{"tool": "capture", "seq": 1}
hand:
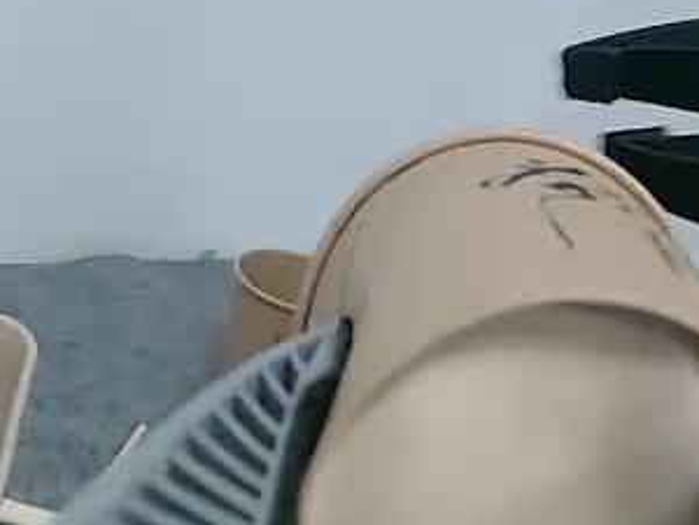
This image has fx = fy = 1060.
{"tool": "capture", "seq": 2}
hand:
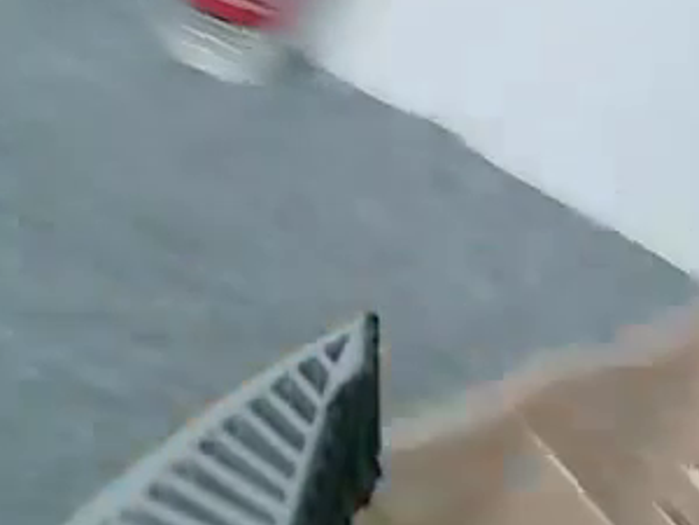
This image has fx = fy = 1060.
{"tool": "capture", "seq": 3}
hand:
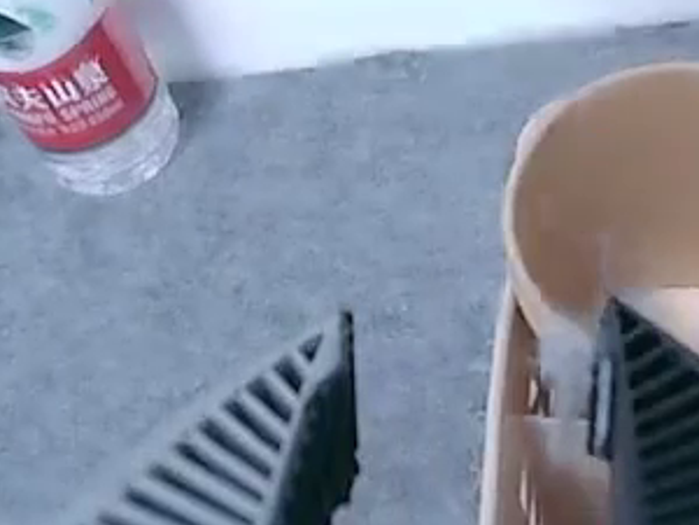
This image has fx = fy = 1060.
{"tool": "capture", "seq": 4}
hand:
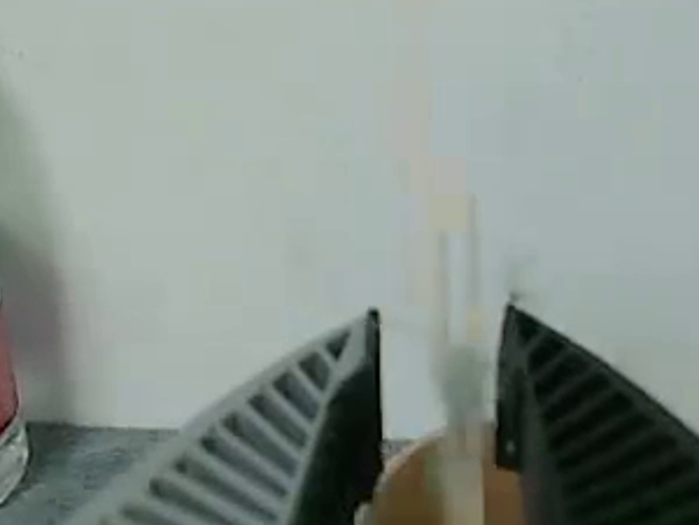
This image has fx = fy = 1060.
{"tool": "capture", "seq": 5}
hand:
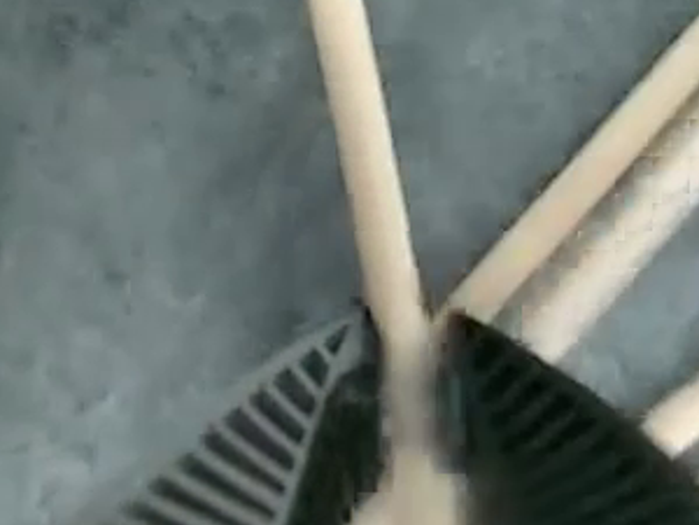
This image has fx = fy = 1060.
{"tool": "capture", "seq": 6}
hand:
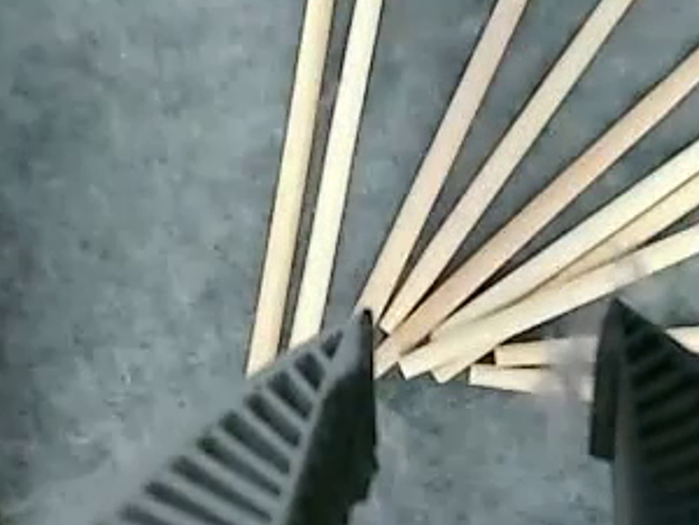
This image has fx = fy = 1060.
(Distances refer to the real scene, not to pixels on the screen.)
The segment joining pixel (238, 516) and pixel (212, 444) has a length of 1.1 cm.
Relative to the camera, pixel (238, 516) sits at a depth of 9.6 cm.
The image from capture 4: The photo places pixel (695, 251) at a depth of 43.8 cm.
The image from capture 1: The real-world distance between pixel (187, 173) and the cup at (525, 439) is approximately 67.7 cm.
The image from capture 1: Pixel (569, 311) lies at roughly 9.8 cm from the camera.
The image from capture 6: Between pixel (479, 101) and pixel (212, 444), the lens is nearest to pixel (212, 444).
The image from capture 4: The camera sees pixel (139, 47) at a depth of 40.2 cm.
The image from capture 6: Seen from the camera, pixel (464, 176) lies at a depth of 19.4 cm.
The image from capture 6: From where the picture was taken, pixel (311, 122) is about 19.2 cm away.
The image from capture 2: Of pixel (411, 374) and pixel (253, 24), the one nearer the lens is pixel (411, 374).
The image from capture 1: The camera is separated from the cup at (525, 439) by 9.8 cm.
